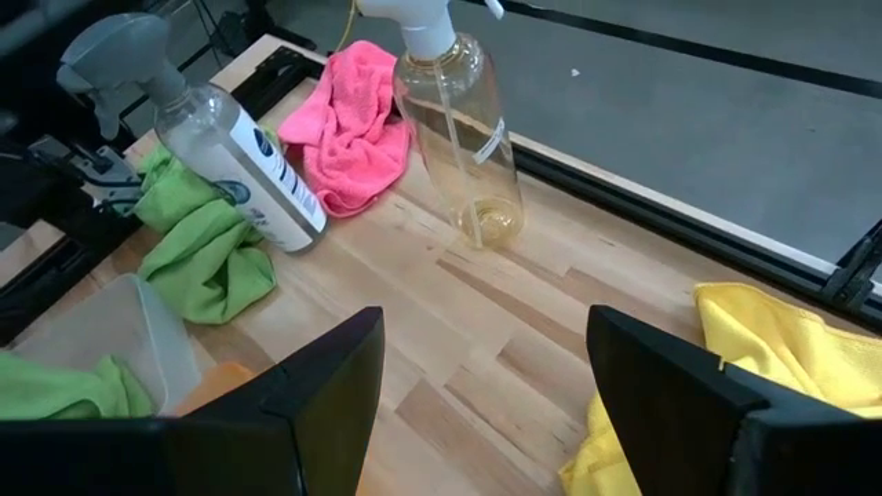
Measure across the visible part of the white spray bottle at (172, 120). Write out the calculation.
Physical size ≈ 26.4 cm
Opposite edges: (89, 28), (292, 252)
Apparent size = √((292 - 89)² + (252 - 28)²) = 302 px
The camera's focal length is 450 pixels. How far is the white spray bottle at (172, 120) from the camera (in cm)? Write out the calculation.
Depth = focal length · physical size / apparent size = 450 · 26.4 / 302 = 39.3 cm
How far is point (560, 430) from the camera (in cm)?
36.0
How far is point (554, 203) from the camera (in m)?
0.472
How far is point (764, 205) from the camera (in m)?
1.349
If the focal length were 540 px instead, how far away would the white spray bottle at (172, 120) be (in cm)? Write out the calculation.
Depth = focal length · physical size / apparent size = 540 · 26.4 / 302 = 47.2 cm
